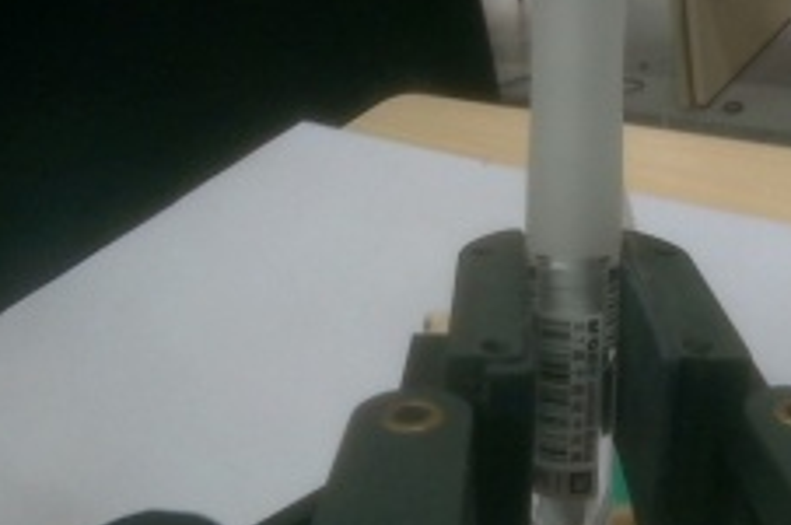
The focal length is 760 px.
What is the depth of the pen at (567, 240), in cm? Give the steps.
Actual span ≈ 1.0 cm
Edges: (529, 240), (617, 242)
Apparent span = √((617 − 529)² + (242 − 240)²) = 88 px
Distance = focal length × actual span / apparent span = 760 × 1.0 / 88 = 8.6 cm
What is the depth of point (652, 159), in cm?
47.0
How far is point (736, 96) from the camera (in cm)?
187.3
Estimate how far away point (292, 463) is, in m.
0.311
